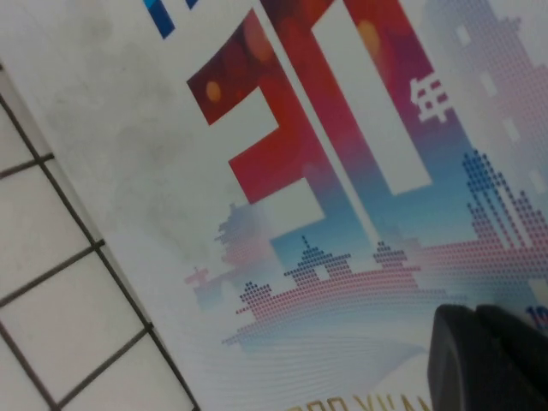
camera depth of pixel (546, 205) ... 11.3 centimeters
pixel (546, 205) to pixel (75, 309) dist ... 16.9 centimeters
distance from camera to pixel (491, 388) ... 7.7 centimeters
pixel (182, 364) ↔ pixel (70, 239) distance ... 6.9 centimeters
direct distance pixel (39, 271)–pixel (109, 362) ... 4.5 centimeters
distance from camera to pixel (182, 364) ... 20.7 centimeters
